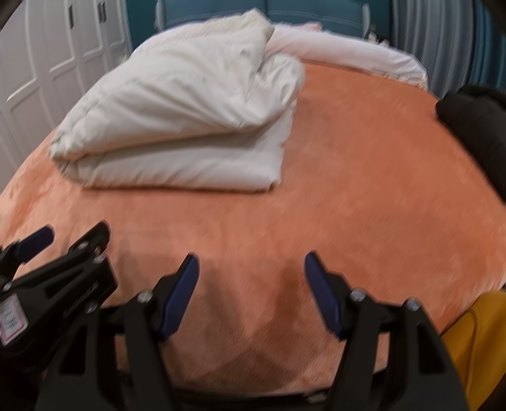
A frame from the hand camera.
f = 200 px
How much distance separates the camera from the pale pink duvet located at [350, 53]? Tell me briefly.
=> It's about 63.8 centimeters away.
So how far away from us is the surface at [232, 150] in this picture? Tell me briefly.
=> Estimated at 15.8 centimeters.
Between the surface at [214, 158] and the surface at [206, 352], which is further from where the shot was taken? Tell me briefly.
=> The surface at [214, 158], I'd say.
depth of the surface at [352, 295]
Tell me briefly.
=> Estimated at 7.2 centimeters.
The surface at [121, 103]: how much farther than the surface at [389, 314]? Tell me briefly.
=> 5.3 centimeters.
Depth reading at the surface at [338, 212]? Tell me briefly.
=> I'd estimate 16.6 centimeters.
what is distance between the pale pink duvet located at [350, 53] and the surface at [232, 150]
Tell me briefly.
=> Close to 91.4 centimeters.
